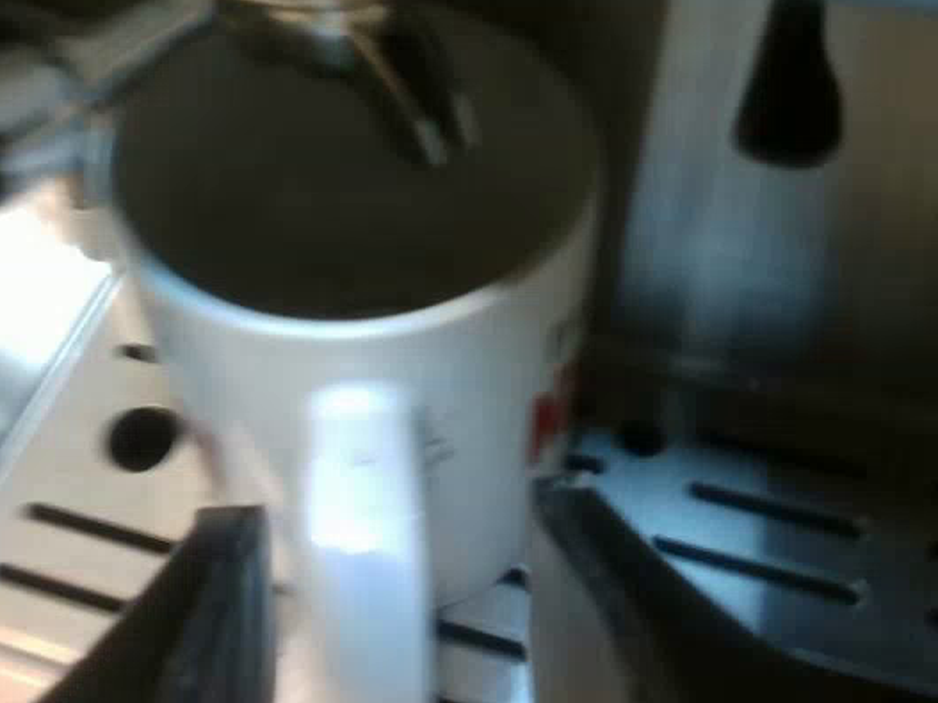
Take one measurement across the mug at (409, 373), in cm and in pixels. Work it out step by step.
True size ≈ 6.7 cm
Endpoints: (178, 396), (571, 357)
Size in pixels = √((571 − 178)² + (396 − 357)²) = 395 px
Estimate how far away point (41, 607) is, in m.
0.228
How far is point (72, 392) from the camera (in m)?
0.264
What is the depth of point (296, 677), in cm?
21.7
